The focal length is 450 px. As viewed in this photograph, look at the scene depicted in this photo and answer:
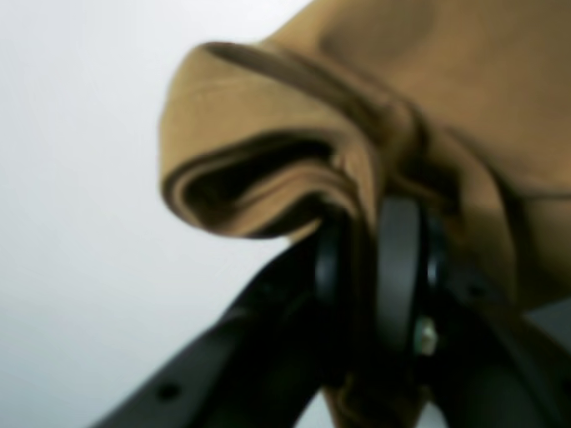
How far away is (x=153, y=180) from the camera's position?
0.184m

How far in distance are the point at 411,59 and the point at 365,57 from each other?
0.48 inches

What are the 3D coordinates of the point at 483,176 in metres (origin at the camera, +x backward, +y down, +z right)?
(-0.121, -0.011, 0.056)

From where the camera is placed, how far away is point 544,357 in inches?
2.47

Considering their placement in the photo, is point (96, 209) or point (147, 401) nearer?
point (147, 401)

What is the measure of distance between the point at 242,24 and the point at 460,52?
0.226 feet

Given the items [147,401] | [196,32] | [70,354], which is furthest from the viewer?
[70,354]

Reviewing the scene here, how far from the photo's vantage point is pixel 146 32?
0.163 m

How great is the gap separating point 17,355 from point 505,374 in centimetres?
26.7

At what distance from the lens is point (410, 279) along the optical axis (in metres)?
0.091

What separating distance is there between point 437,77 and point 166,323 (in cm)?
15.7

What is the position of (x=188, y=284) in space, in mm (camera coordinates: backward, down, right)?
(-199, 30, -39)

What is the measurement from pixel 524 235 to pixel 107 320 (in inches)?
7.35

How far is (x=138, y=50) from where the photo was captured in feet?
0.547

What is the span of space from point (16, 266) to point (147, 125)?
108mm

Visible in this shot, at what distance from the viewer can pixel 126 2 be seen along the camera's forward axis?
16.3 centimetres

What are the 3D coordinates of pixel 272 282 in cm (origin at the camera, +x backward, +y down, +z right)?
(-9.4, 1.4, -0.2)

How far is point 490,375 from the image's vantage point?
0.069 m

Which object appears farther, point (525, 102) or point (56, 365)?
point (56, 365)

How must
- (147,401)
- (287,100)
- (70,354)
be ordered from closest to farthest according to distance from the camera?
1. (147,401)
2. (287,100)
3. (70,354)

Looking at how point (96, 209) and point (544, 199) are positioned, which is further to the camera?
point (96, 209)

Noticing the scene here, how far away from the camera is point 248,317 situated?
0.083 m

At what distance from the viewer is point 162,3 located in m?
0.157
